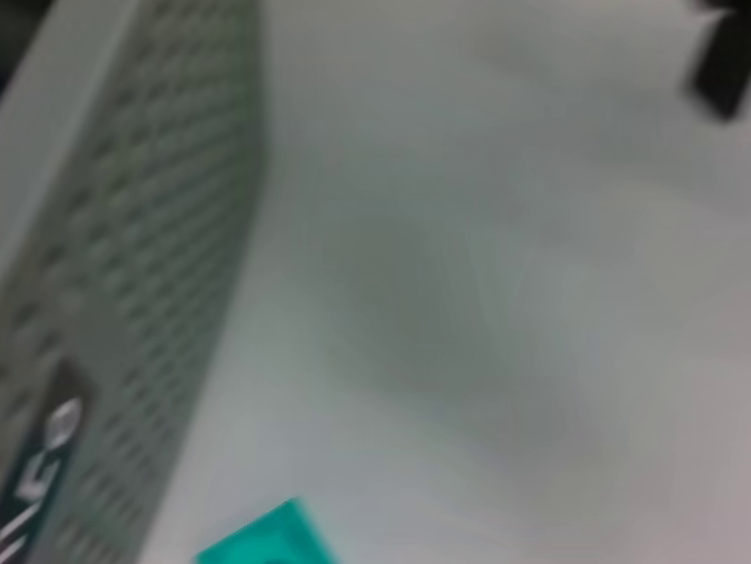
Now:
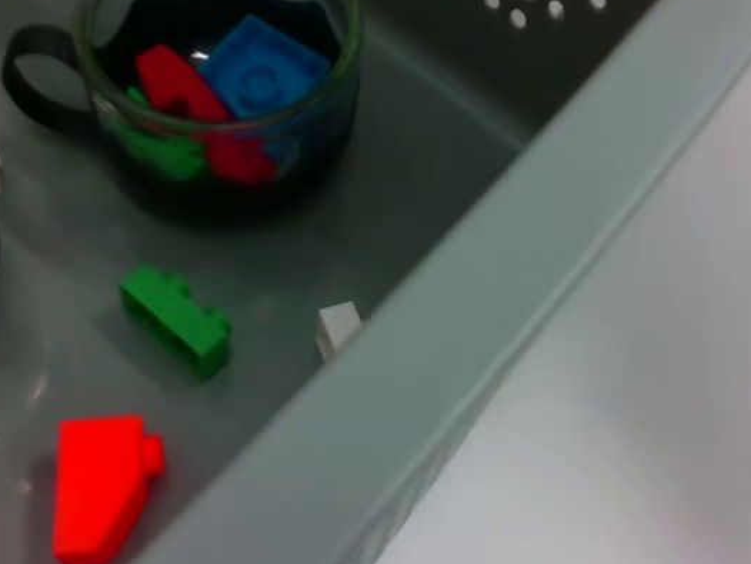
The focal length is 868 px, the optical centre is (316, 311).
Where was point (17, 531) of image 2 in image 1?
out of view
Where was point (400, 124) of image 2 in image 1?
hidden
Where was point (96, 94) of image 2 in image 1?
out of view
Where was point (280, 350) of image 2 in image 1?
hidden
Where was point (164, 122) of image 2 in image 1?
out of view
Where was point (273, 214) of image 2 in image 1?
out of view
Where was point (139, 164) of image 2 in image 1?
out of view
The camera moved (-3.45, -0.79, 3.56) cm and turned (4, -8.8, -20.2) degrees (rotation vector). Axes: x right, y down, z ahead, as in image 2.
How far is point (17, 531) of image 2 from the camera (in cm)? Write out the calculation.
In image 1: out of view, so can't triangulate
Depth ≈ 19.8 cm
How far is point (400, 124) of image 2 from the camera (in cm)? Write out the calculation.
In image 1: hidden, so can't triangulate
Depth ≈ 25.9 cm
